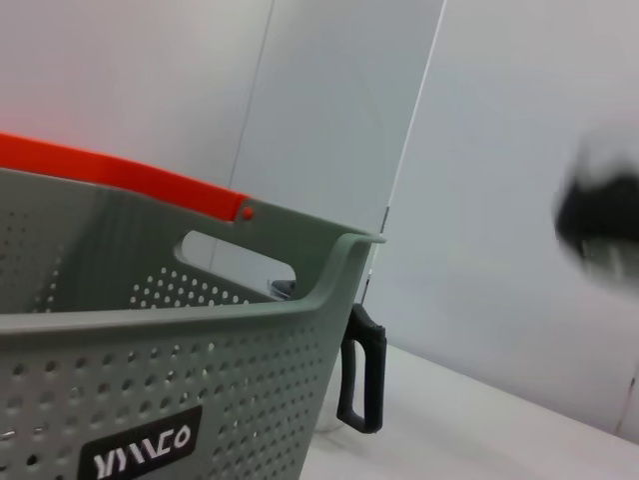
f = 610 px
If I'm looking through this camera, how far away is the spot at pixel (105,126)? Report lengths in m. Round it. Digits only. 0.48
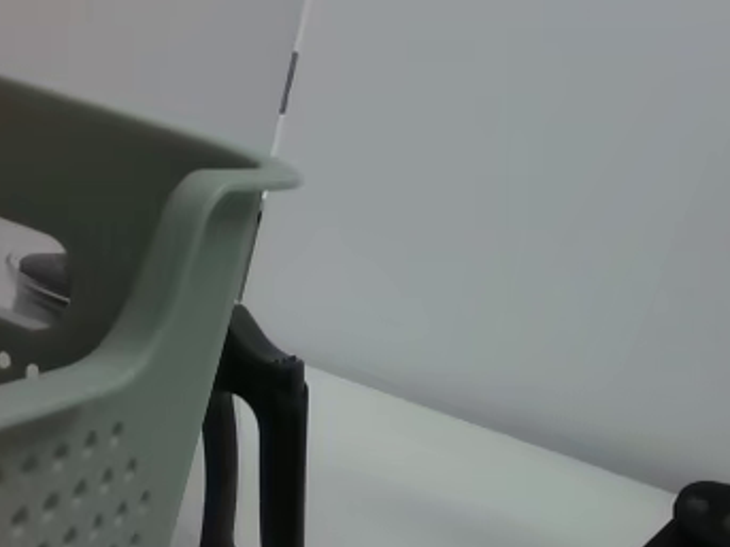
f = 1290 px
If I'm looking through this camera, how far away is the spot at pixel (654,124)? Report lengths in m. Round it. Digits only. 0.82
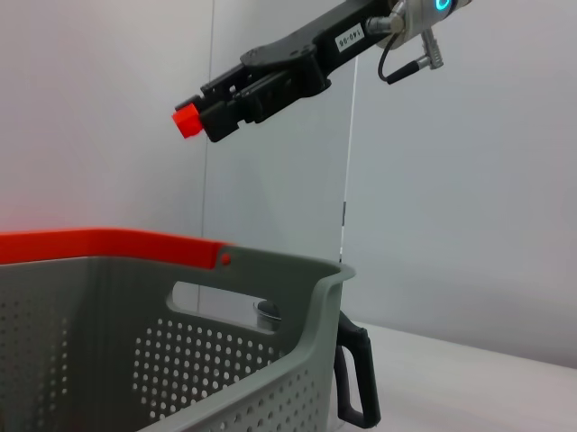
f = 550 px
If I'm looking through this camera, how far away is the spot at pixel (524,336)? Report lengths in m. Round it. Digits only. 0.83
